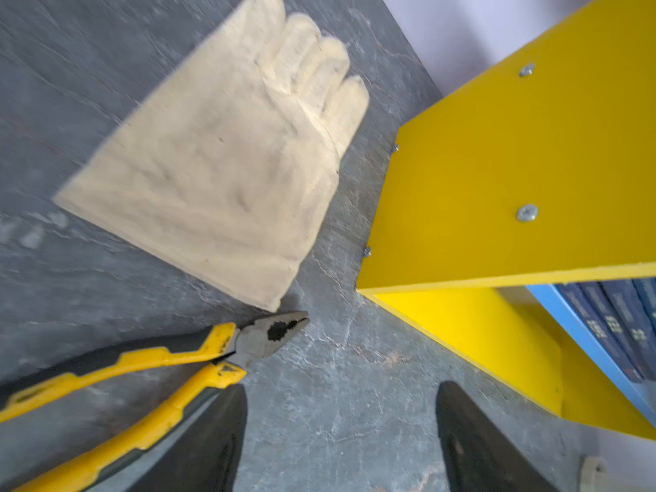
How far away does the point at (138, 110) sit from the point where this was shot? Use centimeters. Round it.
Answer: That's 17 centimeters.
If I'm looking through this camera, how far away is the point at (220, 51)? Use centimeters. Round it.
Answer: Roughly 20 centimeters.
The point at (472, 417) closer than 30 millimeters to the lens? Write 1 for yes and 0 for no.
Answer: 0
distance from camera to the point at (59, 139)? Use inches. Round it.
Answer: Roughly 6 inches from the viewpoint.
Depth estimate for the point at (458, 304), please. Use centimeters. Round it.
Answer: About 33 centimeters from the camera.
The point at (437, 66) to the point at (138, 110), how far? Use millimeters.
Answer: That's roughly 412 millimeters.
